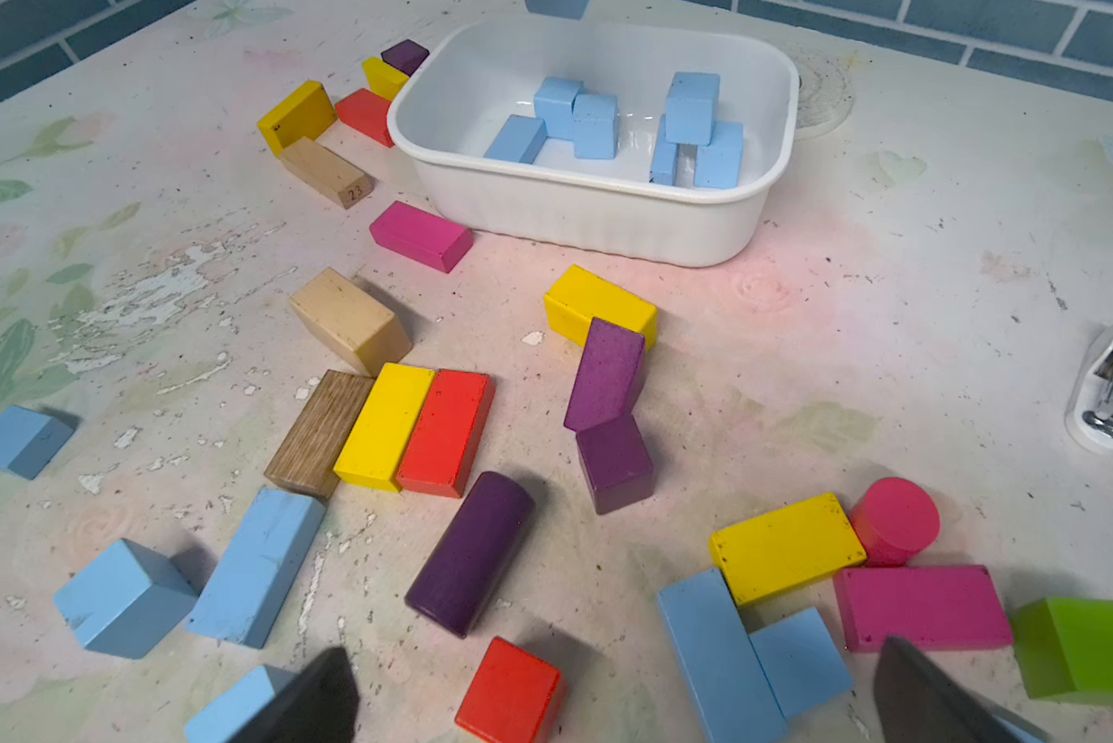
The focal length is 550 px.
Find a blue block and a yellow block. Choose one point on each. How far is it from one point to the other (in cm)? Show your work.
Blue block: pixel (234, 615), depth: about 22.9 cm
Yellow block: pixel (797, 544), depth: about 23.6 cm
Difference across the image: about 24.0 cm
Depth difference = 23.6 - 22.9 = 0.7 cm
Total distance = sqrt(difference across the image^2 + depth difference^2) = sqrt(24.0^2 + 0.7^2) = 24.0 cm
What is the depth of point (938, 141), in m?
0.41
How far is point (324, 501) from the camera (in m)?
0.27
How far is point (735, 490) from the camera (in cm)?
26.7
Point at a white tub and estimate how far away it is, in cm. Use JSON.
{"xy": [564, 199], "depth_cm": 32.1}
